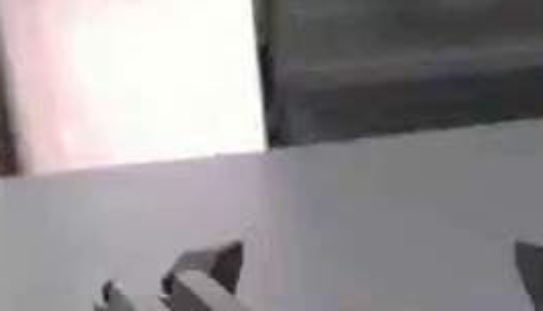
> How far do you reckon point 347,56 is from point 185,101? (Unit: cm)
68.3 cm
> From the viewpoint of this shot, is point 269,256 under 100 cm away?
yes
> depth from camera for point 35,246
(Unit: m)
0.509 m
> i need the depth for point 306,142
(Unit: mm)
1561 mm
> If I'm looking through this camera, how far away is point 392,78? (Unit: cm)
115.1 cm
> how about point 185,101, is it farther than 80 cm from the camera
yes
